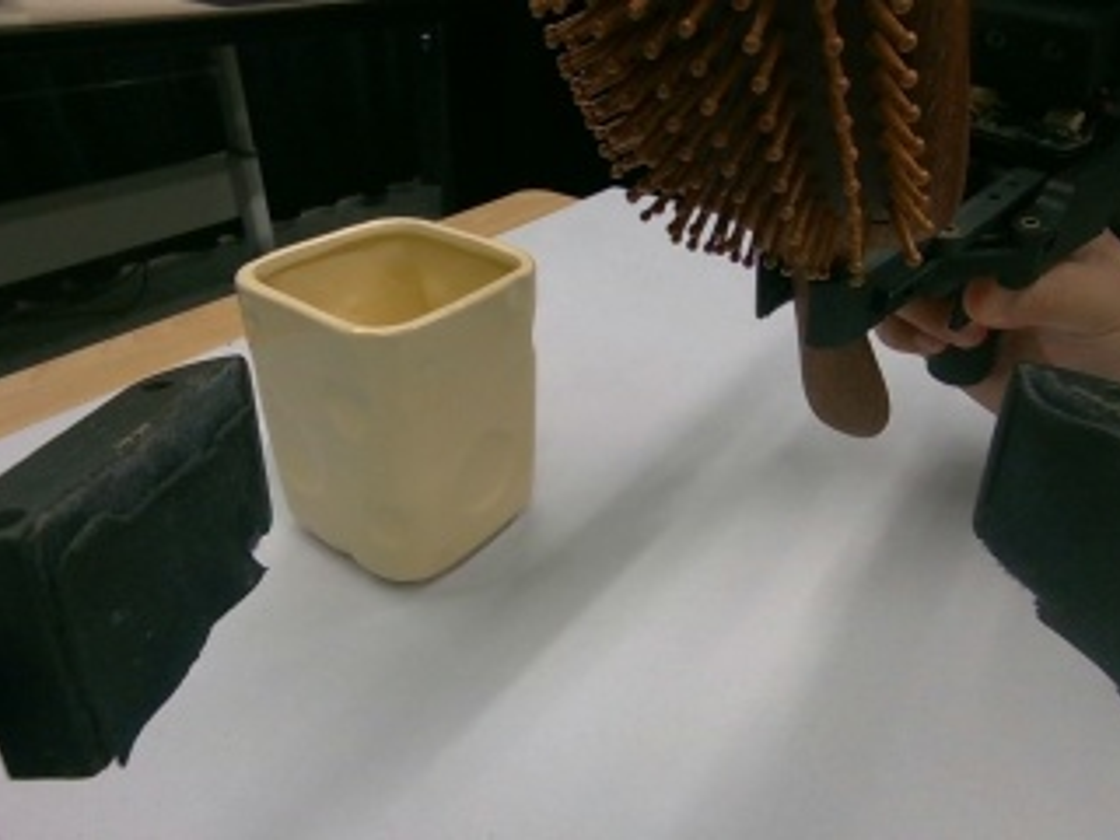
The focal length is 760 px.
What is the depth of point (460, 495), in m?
0.271
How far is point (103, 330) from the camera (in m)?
1.794
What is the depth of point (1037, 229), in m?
0.214
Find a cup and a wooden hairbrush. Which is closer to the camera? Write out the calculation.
Cup: pixel (439, 379), depth: about 24.0 cm
Wooden hairbrush: pixel (775, 110), depth: about 14.2 cm
Depths: 14.2 < 24.0
Closer: wooden hairbrush
